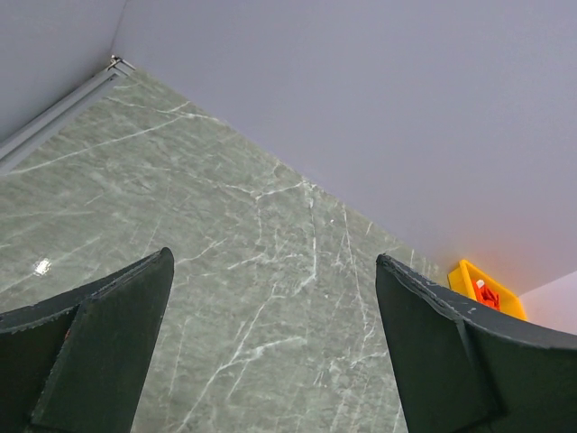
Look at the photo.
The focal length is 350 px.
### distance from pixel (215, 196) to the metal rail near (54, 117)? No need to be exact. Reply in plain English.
My estimate is 27 cm.

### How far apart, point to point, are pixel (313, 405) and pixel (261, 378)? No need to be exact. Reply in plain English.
Straight line: 9 cm.

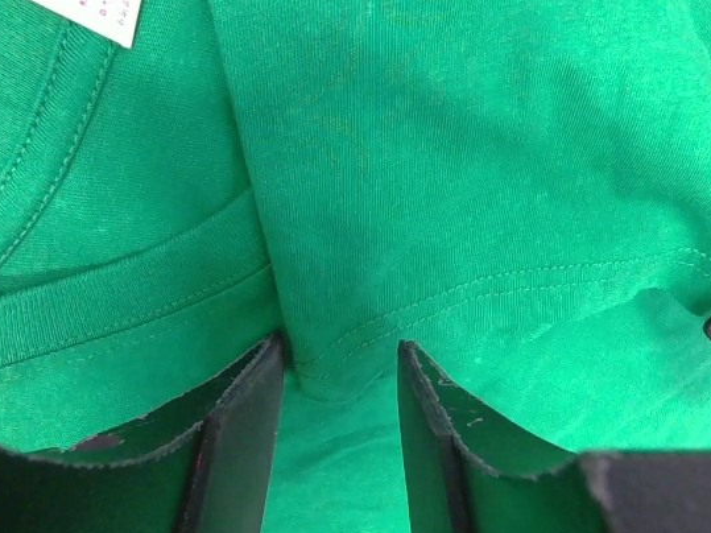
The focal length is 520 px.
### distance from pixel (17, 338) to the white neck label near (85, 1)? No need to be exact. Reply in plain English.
My estimate is 7 cm.

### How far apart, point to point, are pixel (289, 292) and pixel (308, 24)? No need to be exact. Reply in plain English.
Straight line: 7 cm.

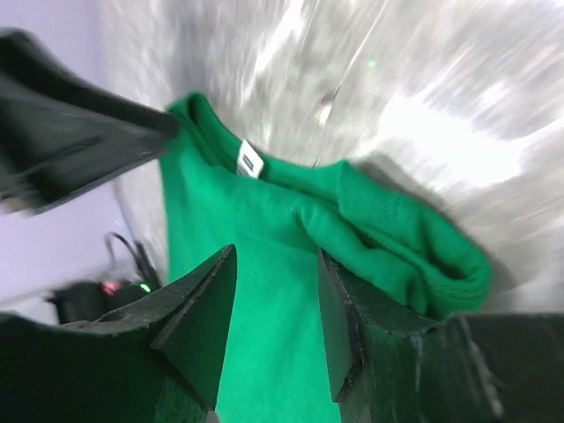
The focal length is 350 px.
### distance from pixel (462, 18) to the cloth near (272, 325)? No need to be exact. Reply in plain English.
My estimate is 15 cm.

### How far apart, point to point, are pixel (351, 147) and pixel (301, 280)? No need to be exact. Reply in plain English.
Straight line: 7 cm.

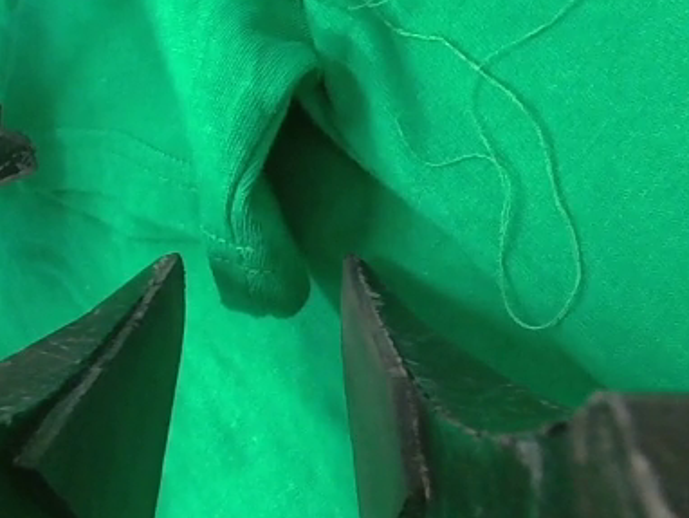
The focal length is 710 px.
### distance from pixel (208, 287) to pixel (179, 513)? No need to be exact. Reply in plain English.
My estimate is 7 cm.

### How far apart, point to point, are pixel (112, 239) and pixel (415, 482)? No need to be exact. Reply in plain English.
Straight line: 18 cm.

